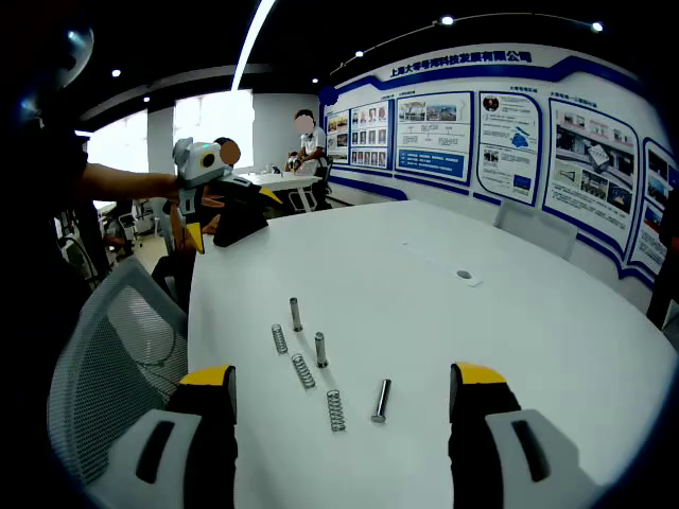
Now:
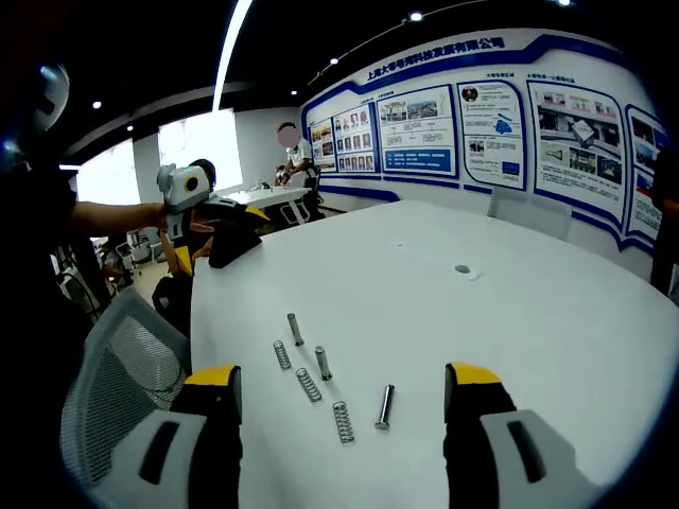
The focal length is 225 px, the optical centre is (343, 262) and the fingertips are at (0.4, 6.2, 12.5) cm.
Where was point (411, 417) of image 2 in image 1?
[407, 412]
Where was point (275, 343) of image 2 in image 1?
[273, 326]
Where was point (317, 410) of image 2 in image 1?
[310, 397]
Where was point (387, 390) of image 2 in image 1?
[384, 384]
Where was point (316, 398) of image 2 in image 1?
[310, 384]
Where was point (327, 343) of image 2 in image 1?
[325, 331]
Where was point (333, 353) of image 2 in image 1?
[331, 342]
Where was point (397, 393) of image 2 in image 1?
[394, 387]
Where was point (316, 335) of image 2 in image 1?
[314, 322]
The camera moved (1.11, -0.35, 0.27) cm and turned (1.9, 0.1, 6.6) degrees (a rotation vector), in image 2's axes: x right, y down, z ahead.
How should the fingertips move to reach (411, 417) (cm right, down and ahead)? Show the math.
Match in image 1: (407, 412)
Lens distortion: too large to triangulate
Estimated depth ≈ 20.4 cm
Right of the camera ≈ 7.7 cm
Down from the camera ≈ 17.7 cm
Offset = (right, down, depth) - fingertips = (7.7, 17.7, 20.4) - (0.4, 6.2, 12.5) = (7.3, 11.5, 7.9) cm
Between the fingers? no
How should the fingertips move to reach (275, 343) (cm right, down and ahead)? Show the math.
Match in image 1: (273, 326)
Lens distortion: small
With the camera's turn undone = (273, 326) rotated by (-1.9, -0.1, -6.6) degrees = (280, 342)
Disparity in x = 280 - 275 = 5 px, too small to triangulate
Estimated depth ≈ 33.3 cm
Right of the camera ≈ -11.0 cm
Down from the camera ≈ 12.9 cm
Offset = (right, down, depth) - fingertips = (-11.0, 12.9, 33.3) - (0.4, 6.2, 12.5) = (-11.4, 6.7, 20.8) cm
Between the fingers? no
